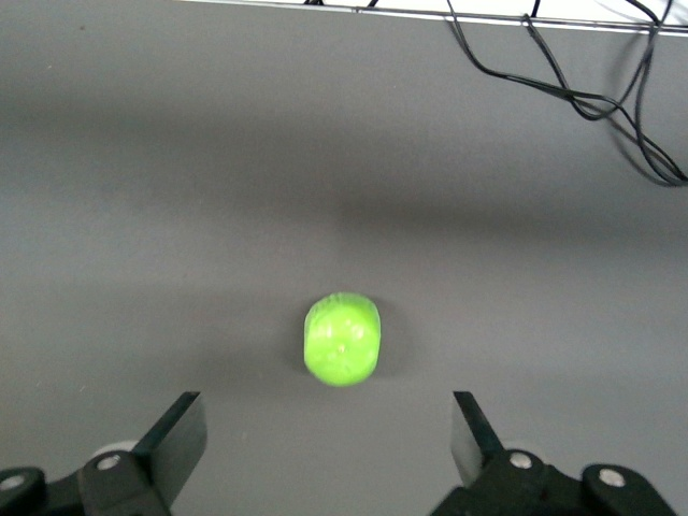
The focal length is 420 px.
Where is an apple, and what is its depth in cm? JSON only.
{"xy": [341, 340], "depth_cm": 32.3}
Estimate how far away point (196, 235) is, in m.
0.394
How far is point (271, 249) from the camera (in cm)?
39.4
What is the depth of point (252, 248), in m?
0.394
